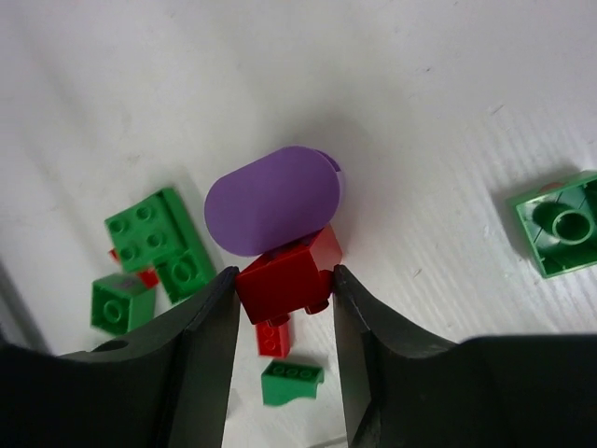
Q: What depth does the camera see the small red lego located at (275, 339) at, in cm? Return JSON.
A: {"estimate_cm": 20.3}
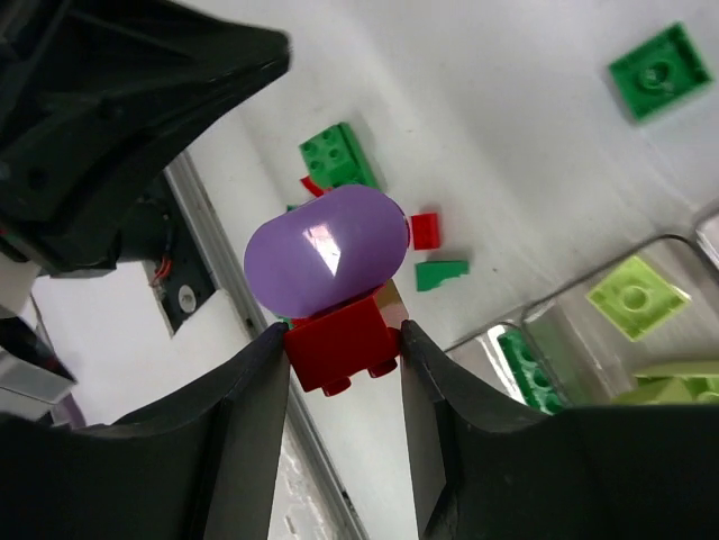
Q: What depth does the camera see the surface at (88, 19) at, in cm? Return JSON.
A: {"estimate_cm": 16.1}
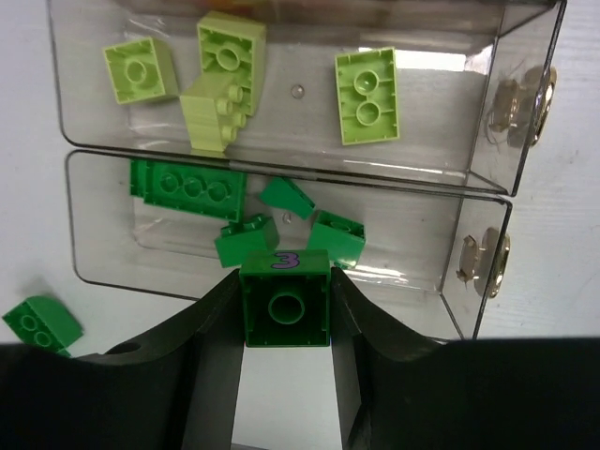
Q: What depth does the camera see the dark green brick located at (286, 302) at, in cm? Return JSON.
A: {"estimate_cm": 13.5}
